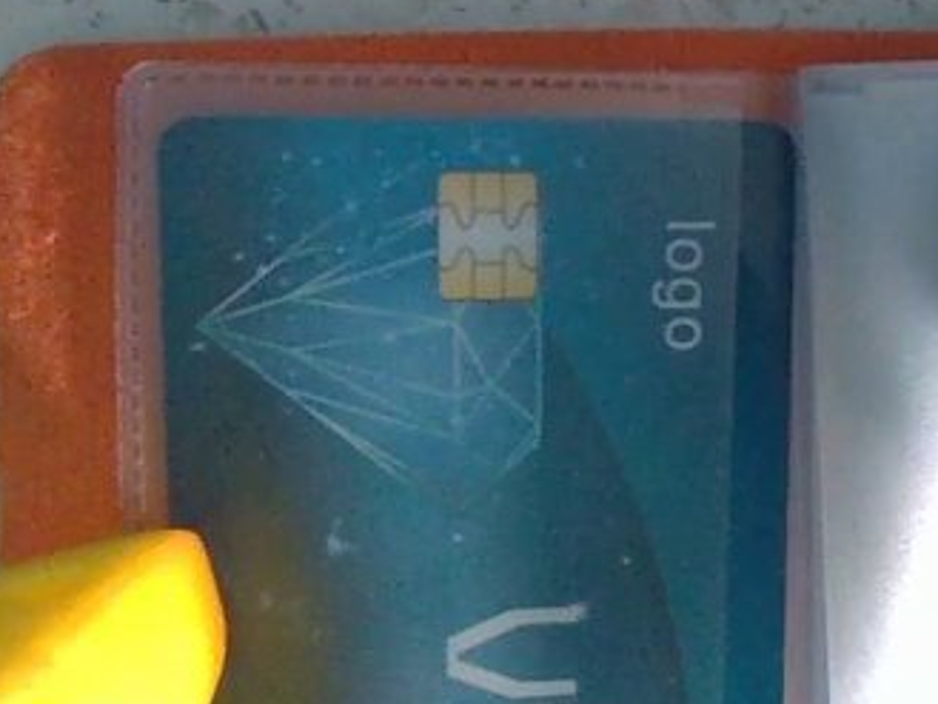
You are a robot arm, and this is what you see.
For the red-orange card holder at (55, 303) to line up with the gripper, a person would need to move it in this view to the right.
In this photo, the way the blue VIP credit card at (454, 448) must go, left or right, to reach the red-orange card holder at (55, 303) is left.
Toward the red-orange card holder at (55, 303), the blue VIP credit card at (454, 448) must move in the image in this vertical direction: up.
